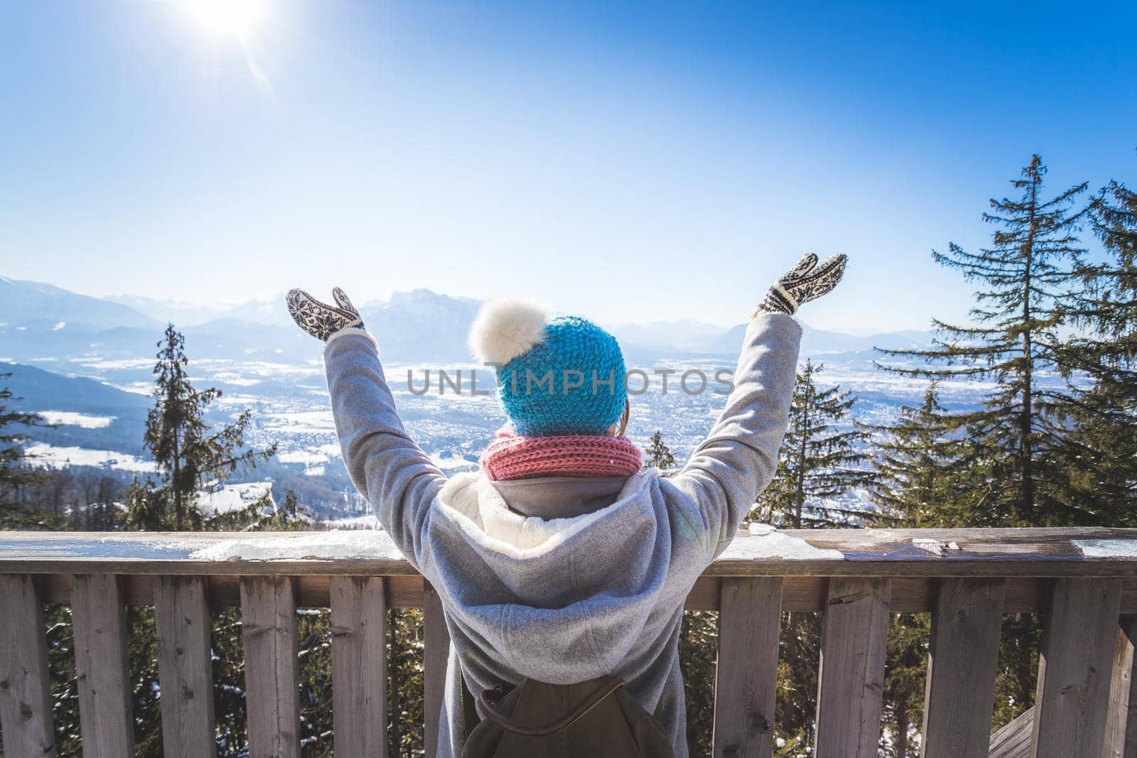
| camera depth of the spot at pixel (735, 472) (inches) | 37.7 |
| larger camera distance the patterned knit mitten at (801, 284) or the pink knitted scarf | patterned knit mitten |
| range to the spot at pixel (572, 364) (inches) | 35.5 |
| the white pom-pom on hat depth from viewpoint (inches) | 35.7 |
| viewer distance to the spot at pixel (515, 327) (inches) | 35.6 |
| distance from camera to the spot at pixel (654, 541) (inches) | 33.2 |
